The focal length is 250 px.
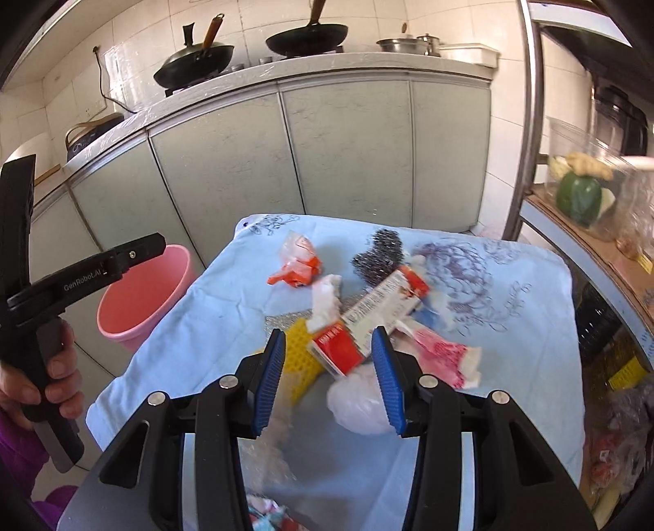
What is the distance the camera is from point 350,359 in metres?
0.192

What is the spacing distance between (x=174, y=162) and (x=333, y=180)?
49.5 centimetres

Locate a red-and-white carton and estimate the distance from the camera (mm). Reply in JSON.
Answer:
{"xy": [368, 322], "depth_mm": 214}

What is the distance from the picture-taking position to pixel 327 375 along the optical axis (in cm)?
21.8

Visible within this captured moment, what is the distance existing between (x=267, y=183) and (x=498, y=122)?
882 millimetres

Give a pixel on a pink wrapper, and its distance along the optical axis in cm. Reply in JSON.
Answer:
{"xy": [442, 351], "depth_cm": 18.9}

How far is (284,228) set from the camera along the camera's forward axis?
39.8cm

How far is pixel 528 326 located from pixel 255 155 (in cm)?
72.6

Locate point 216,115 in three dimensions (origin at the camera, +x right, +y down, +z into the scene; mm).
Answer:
(-303, -418, 538)

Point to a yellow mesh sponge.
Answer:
[300,355]

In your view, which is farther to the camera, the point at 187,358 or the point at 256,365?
the point at 187,358

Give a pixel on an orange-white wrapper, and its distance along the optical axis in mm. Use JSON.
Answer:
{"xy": [298, 266], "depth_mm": 288}

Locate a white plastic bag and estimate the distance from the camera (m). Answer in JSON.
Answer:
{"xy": [355, 400], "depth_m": 0.158}

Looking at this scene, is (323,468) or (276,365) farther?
(323,468)

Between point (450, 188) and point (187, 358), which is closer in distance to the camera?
point (187, 358)

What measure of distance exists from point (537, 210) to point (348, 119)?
0.553 m

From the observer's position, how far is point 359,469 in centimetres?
15.0

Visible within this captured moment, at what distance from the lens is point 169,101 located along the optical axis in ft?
1.496

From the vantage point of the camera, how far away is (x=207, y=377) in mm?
227

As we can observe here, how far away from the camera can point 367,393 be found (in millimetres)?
159

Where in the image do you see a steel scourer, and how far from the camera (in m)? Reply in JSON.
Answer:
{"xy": [379, 253], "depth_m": 0.262}

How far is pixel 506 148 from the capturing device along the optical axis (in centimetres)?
69.2

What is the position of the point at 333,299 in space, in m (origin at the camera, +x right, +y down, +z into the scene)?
(0.006, 0.029, 0.242)
